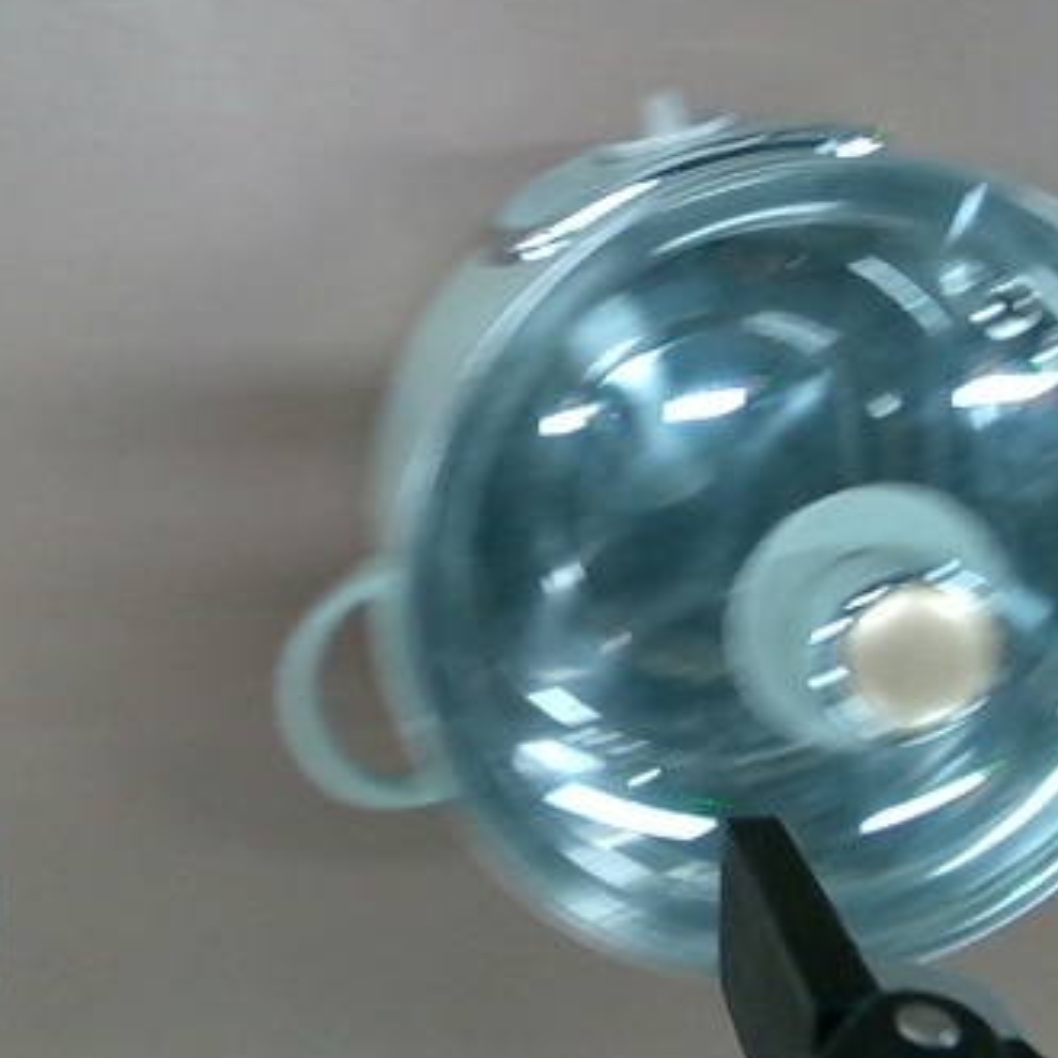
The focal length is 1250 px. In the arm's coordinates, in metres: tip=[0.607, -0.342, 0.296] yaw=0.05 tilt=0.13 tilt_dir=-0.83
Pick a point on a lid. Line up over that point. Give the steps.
Lid: at (822, 520)
Where the gripper would land: (341, 395)
Gap right in the picture: about 0.120 m
Gap up in the picture: about -0.005 m
Picture right, in the arm's axes = (cos(yaw), sin(yaw)) = (cos(0.05), sin(0.05)) = (0.999, 0.050)
Picture up, in the arm's axes = (-sin(yaw), cos(yaw)) = (-0.050, 0.999)
Move = gap right * picture right + gap up * picture up = 0.120 * (0.999, 0.050) + (-0.005) * (-0.050, 0.999) = (0.120, 0.001) m
Goal = tip + move = (0.607, -0.342) + (0.120, 0.001) = (0.727, -0.341) m
Length of the move = sqrt(0.120^2 + 0.001^2) = 0.120 m
Already lined up (within 0.02 m)? 0.120 >= 0.02, so no
